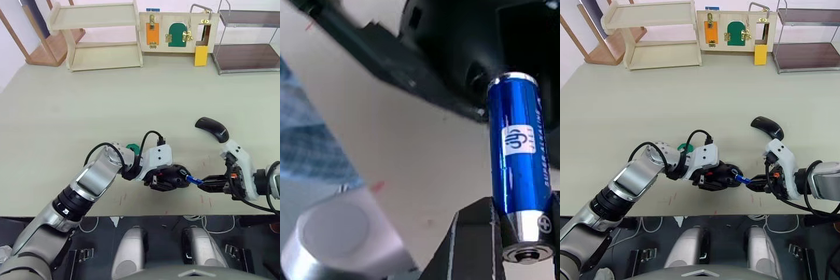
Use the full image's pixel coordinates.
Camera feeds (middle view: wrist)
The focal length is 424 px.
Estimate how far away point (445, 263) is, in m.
0.07
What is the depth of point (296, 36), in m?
0.24
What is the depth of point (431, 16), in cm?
15.5
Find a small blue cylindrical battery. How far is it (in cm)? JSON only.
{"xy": [519, 163], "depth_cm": 10.2}
